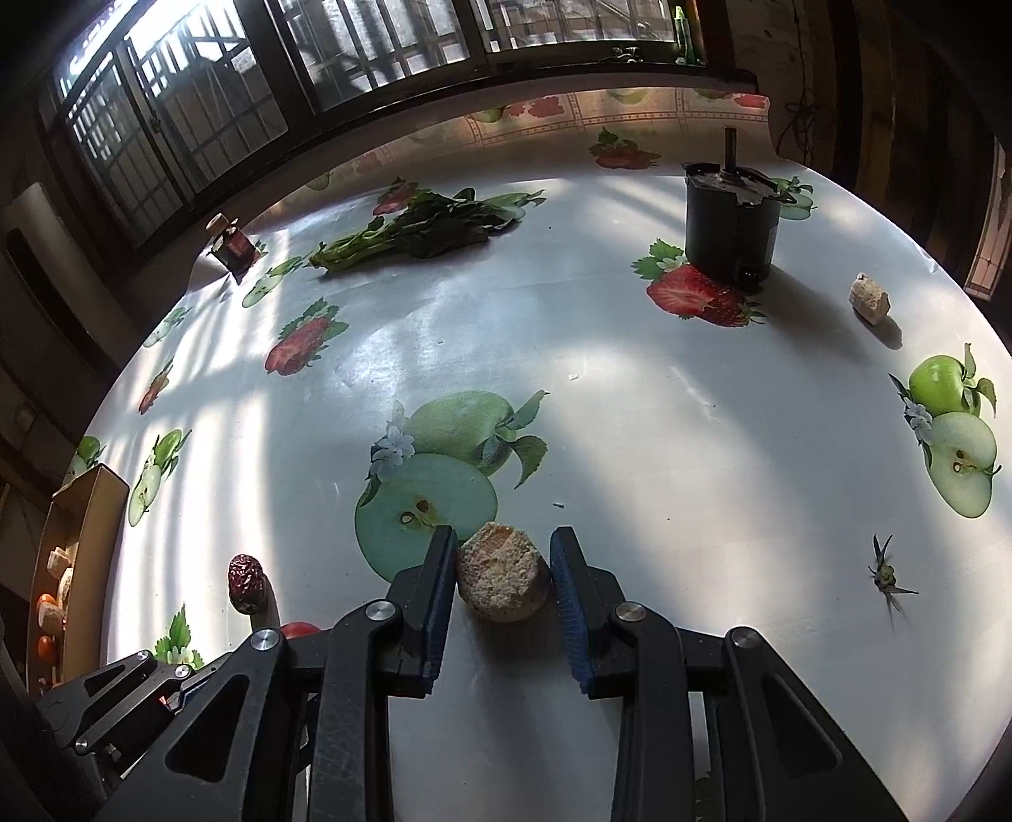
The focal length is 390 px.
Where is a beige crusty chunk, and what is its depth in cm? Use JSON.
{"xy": [504, 580], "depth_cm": 10.5}
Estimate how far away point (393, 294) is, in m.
0.250
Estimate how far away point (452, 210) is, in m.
0.258
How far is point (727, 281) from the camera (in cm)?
18.1
